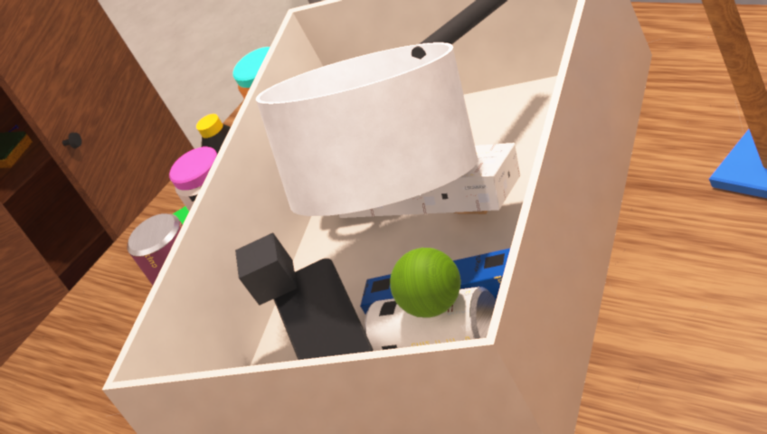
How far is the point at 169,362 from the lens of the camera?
1.499 m

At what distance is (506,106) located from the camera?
1.782 meters

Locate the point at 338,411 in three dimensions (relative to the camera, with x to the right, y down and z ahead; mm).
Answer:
(-40, 173, 1346)

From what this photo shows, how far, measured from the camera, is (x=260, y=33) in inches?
141.67

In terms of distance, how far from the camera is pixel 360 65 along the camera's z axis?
1.591m

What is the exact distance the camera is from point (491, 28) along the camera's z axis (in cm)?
176.0

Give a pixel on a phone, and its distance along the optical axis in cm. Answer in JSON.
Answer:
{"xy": [321, 315], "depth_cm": 151.3}

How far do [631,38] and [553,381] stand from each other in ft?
1.646

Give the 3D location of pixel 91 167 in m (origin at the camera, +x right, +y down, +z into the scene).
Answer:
(-0.502, -0.085, 2.615)

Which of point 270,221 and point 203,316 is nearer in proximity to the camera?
point 203,316

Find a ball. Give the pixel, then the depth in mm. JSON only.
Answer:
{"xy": [425, 282], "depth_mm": 1406}

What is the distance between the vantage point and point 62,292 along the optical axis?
2550 mm

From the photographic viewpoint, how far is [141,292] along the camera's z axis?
5.990 feet

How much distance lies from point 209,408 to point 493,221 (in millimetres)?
404

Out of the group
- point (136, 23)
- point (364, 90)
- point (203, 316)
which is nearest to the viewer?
point (364, 90)

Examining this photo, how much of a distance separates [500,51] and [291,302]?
437 millimetres

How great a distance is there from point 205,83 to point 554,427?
2332mm

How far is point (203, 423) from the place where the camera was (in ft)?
4.629

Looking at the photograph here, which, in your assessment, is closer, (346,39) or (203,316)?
(203,316)
